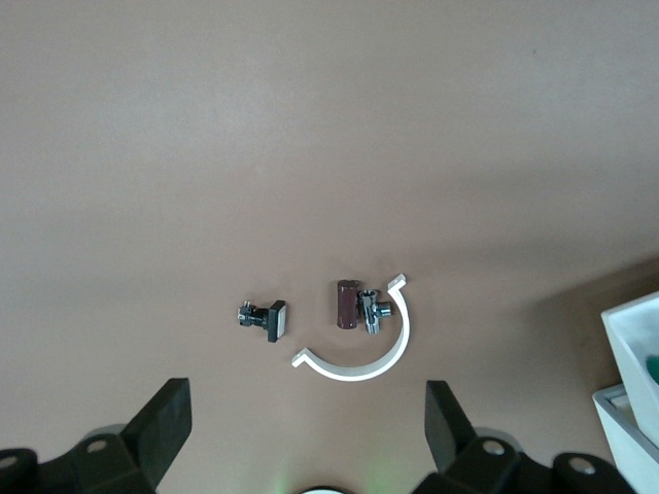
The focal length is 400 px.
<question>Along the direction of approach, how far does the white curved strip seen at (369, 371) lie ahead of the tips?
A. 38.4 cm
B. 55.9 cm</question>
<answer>A.</answer>
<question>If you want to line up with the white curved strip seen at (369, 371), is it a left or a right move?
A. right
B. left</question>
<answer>A.</answer>
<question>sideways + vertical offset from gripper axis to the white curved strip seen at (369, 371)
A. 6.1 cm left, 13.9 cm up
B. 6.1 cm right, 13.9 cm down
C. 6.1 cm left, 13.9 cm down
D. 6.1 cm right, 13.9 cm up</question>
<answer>B.</answer>
